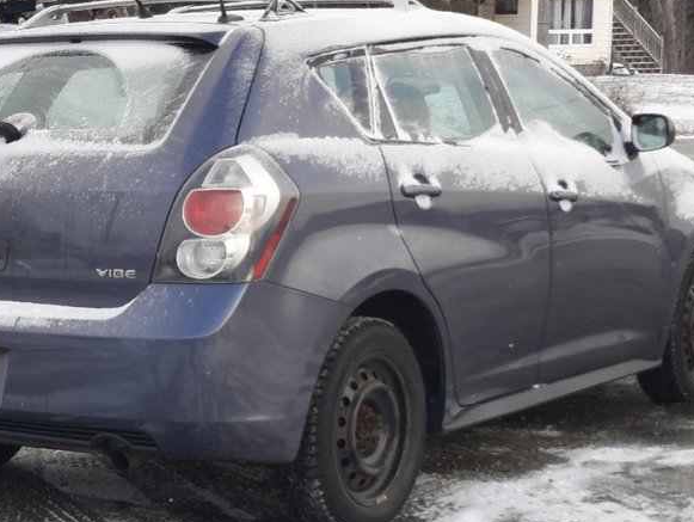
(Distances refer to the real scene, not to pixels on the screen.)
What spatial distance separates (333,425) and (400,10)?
181 centimetres

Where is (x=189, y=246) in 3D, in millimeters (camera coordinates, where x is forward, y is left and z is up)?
(4714, 445, 40)

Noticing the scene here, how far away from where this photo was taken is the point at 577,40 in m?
63.1

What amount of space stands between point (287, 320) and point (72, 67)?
1182mm

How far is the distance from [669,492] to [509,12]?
183 ft

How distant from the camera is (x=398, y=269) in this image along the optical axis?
5164mm

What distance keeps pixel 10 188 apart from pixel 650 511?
230 cm

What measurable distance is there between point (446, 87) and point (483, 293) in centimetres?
74

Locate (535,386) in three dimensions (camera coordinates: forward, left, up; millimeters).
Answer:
(6052, -675, -450)

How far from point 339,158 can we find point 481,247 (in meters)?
0.75

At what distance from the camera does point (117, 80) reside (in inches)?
203

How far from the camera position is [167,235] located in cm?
473

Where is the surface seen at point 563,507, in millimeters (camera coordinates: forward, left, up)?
(5522, -705, -804)

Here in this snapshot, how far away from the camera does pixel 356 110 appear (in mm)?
5352

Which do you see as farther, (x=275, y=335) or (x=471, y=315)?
(x=471, y=315)

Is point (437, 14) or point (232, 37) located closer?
point (232, 37)

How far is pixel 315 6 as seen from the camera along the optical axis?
6501mm

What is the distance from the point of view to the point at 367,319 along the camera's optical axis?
5.08 meters

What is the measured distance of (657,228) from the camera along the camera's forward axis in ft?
22.1

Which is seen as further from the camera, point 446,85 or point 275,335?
point 446,85

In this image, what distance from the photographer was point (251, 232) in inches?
186
